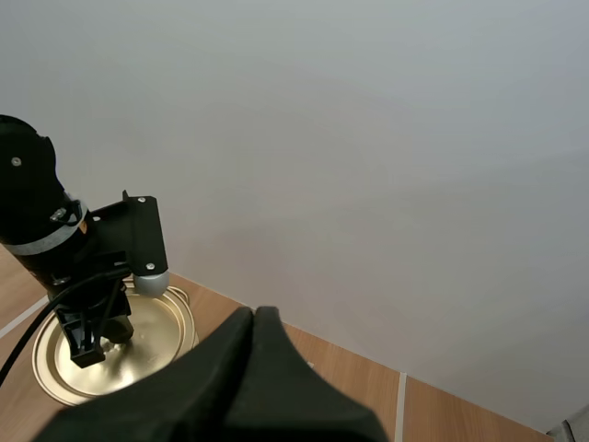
Q: Relative to the camera, is the surface at (x=136, y=152) farther off than the surface at (x=505, y=115)? Yes or no?
A: yes
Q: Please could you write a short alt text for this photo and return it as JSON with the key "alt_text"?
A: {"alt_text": "Black mechanical device over a round metallic object on a wood-look surface beside a pale wall"}
Q: I'd like to know which is nearer the camera: the surface at (x=479, y=150) or the surface at (x=445, y=247).
A: Closer: the surface at (x=479, y=150)
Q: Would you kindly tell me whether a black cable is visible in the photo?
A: Yes, a black cable is visible on the left side.
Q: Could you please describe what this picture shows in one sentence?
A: A black mechanical device with a cable is positioned over a shiny round metal object on a wood-look surface, with a plain pale wall behind and a dark gripper at the bottom edge.
Q: How far apart are the surface at (x=478, y=78) and the surface at (x=479, y=150) in real space, point to point?
A: They're about 80 millimeters apart.
Q: Kindly provide the distance between the lid at (x=148, y=354) and the surface at (x=516, y=267).
A: Around 483 millimeters, point to point.
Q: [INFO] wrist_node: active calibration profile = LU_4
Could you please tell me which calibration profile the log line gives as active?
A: The active calibration profile is LU_4.
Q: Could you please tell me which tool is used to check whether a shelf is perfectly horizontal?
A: A spirit level
